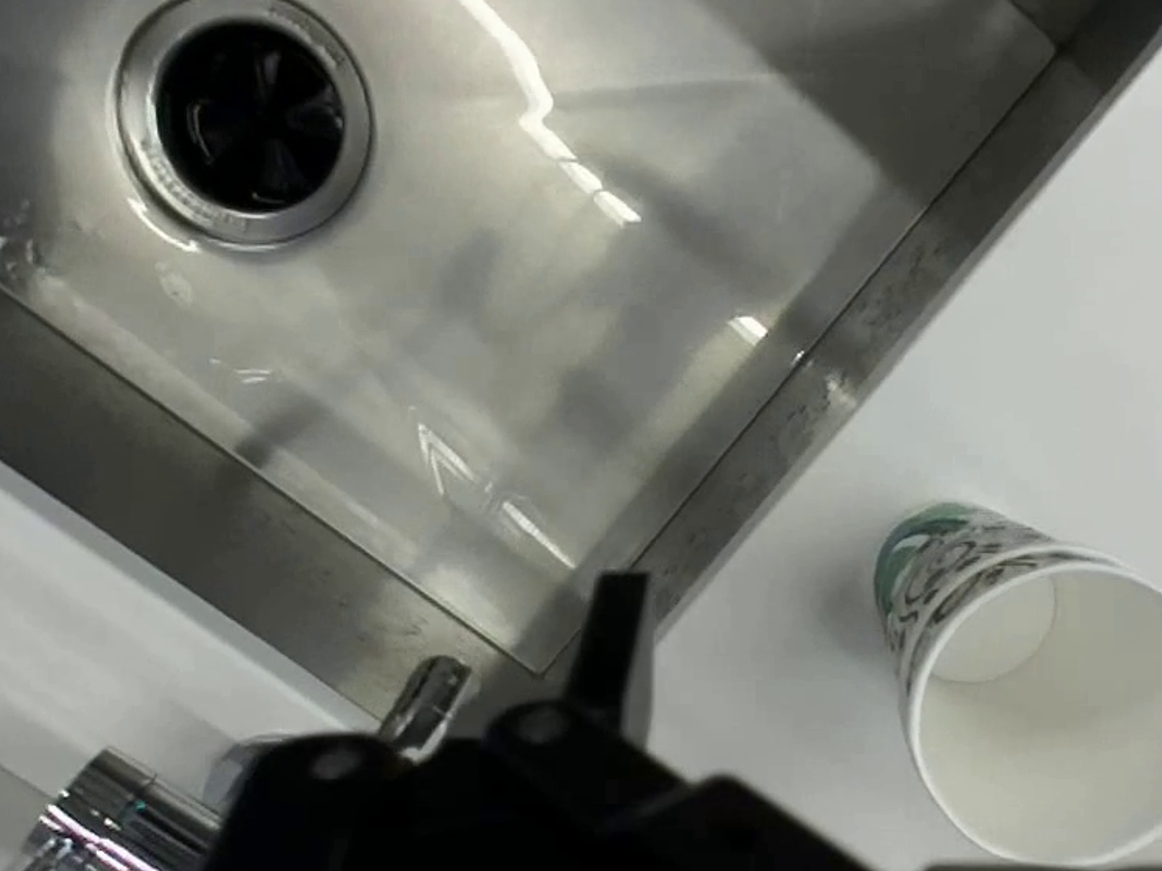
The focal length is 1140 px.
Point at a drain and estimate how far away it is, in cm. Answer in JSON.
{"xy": [242, 100], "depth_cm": 54.4}
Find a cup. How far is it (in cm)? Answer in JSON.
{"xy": [1059, 669], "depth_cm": 40.4}
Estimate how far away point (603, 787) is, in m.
0.104
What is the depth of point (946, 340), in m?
0.426
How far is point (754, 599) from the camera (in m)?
0.445
